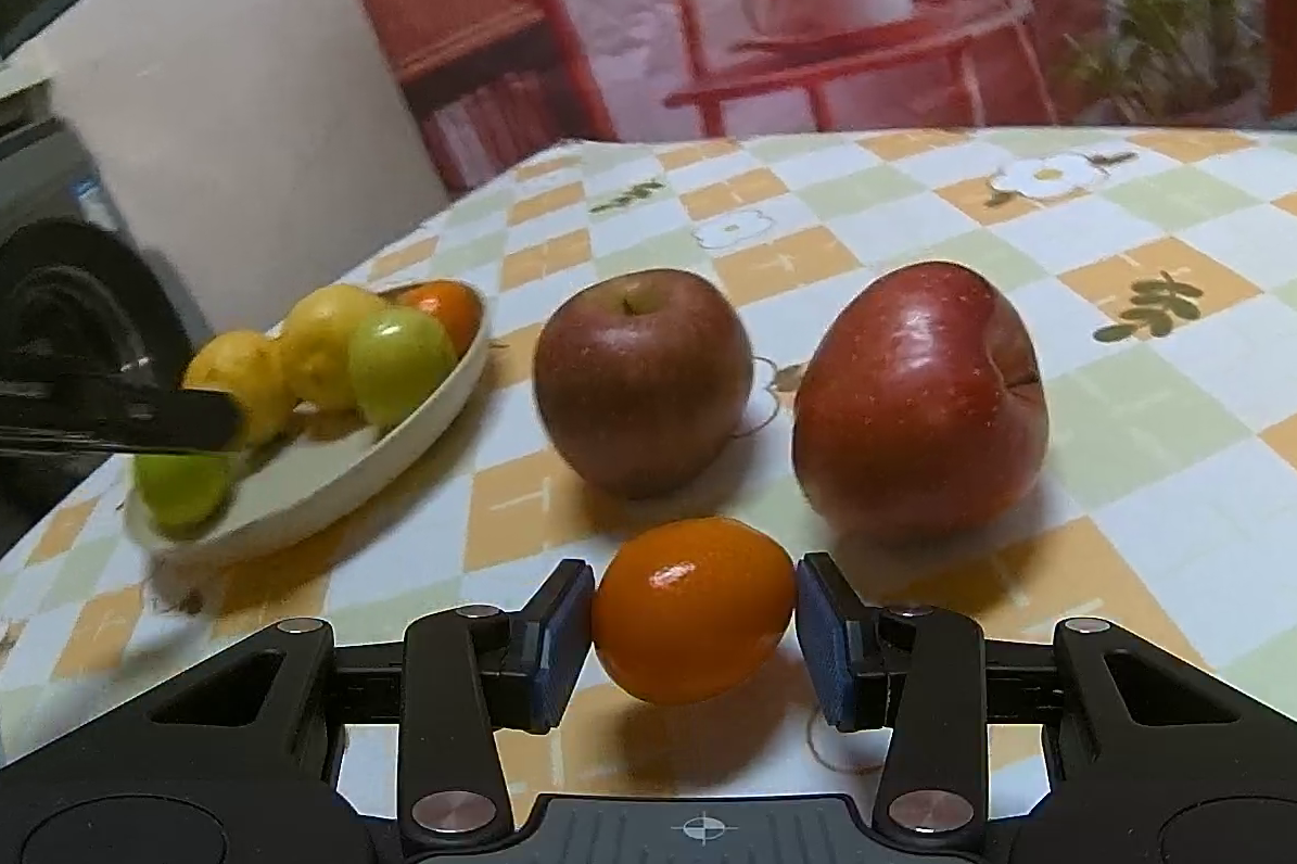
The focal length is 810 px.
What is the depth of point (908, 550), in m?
0.191
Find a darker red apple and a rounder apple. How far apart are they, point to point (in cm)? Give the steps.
Darker red apple: at (922, 396), depth ≈ 15.8 cm
Rounder apple: at (644, 367), depth ≈ 21.3 cm
Difference across the image ≈ 5.9 cm
Depth difference = 21.3 - 15.8 = 5.5 cm
Total distance = sqrt(difference across the image^2 + depth difference^2) = sqrt(5.9^2 + 5.5^2) = 8.1 cm
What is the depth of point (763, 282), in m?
0.338
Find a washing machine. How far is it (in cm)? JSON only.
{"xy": [4, 245], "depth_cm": 79.9}
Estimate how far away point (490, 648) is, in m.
0.099
